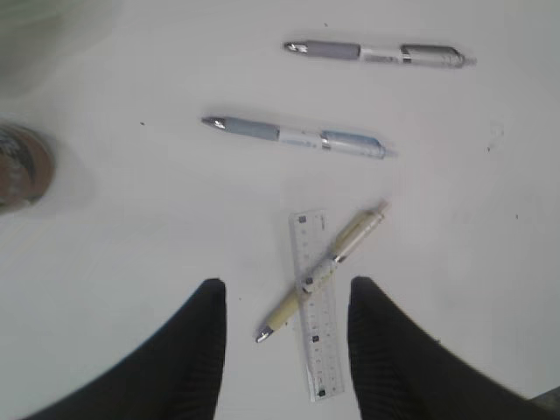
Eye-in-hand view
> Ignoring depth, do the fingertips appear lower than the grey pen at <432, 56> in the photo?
yes
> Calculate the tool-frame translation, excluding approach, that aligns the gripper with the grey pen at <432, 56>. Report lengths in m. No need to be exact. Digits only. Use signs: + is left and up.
[-0.11, +0.05]
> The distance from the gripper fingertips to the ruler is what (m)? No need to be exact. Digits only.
0.20
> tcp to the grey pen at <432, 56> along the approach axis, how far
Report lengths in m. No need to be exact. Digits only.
0.24
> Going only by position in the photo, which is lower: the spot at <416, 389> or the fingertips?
the spot at <416, 389>
